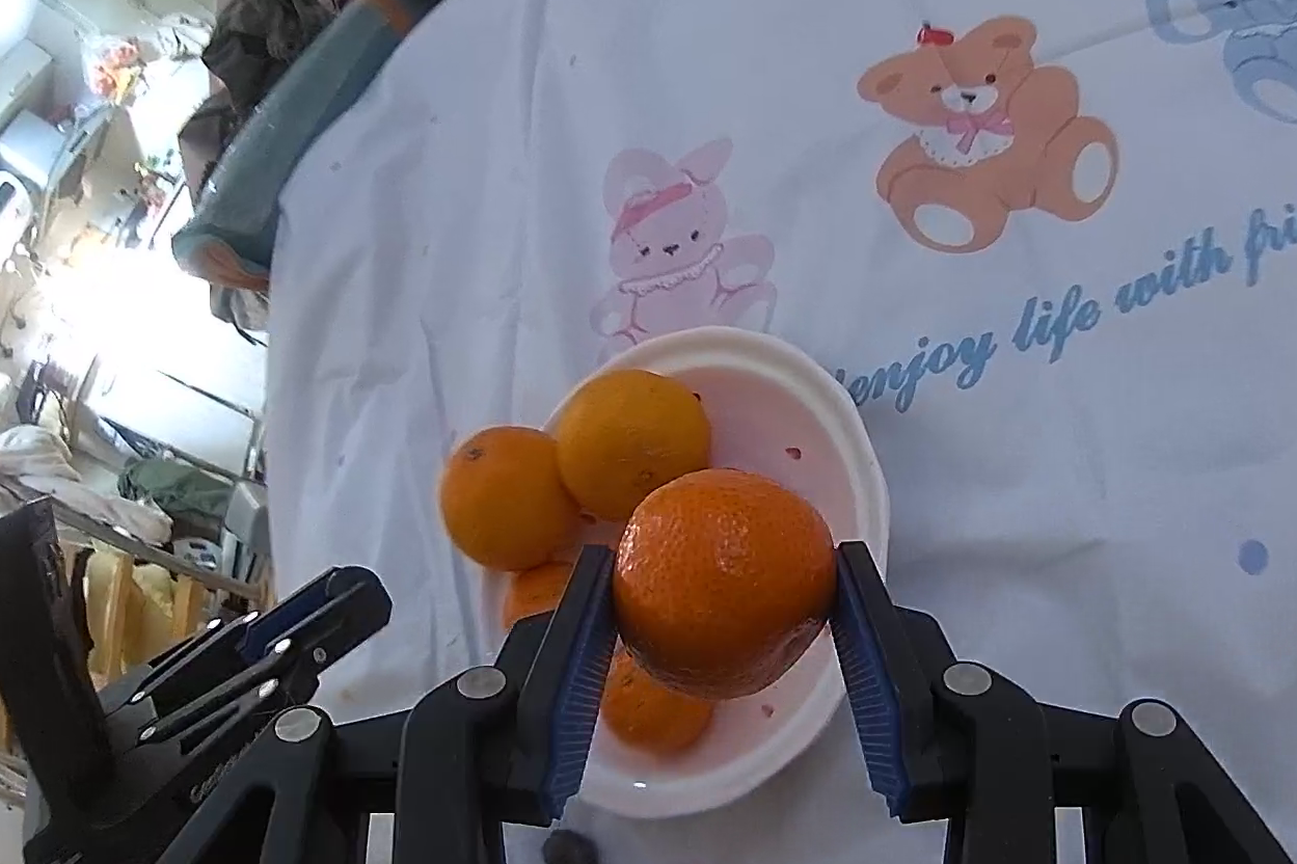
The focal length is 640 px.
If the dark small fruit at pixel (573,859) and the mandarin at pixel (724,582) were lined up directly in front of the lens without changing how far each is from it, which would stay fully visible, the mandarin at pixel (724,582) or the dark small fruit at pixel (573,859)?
The mandarin
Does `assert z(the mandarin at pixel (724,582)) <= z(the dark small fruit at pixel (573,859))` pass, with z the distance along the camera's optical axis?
Yes
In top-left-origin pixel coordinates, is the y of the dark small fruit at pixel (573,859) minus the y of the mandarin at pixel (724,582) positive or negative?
Positive
